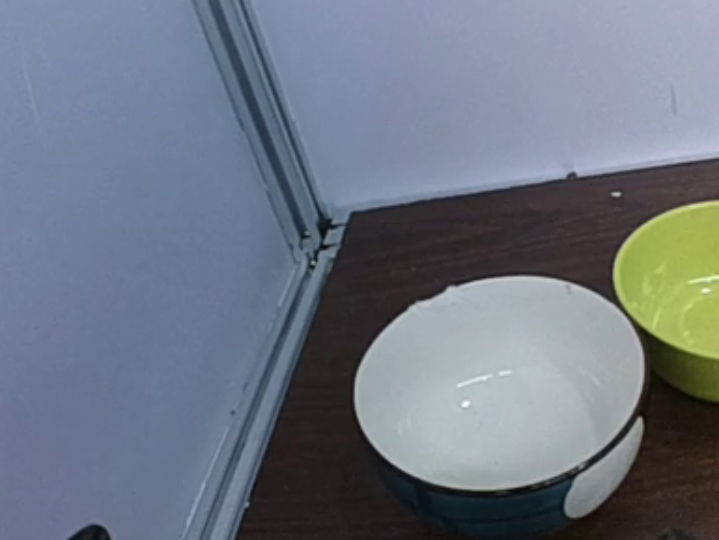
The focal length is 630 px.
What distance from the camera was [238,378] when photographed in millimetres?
415

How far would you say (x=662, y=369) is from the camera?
24.9 cm

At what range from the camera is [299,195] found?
0.52 m

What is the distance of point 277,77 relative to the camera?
479 millimetres

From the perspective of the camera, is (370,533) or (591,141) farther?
(591,141)

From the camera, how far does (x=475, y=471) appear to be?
248 millimetres

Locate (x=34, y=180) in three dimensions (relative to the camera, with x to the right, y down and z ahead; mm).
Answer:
(-152, -41, 266)

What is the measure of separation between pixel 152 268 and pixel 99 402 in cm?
8.9

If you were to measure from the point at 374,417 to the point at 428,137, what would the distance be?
0.983ft

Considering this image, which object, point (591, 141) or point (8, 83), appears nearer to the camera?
point (8, 83)

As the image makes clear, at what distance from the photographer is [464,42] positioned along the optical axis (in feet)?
1.44

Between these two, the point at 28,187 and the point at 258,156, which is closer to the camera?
the point at 28,187

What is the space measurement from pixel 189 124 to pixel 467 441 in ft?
0.90

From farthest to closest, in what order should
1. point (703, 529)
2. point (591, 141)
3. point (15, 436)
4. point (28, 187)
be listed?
point (591, 141) → point (28, 187) → point (15, 436) → point (703, 529)

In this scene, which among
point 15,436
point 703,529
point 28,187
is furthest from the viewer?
point 28,187

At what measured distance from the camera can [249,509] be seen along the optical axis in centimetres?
28.5

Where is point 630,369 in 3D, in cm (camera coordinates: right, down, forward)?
(10.0, 3.7, 21.6)

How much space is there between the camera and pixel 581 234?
15.16 inches

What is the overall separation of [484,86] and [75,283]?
322 mm

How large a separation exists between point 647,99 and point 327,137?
0.839 ft

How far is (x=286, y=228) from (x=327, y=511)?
0.953 ft

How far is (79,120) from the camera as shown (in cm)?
30.0

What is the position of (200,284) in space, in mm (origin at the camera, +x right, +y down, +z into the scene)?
(-101, 10, 393)
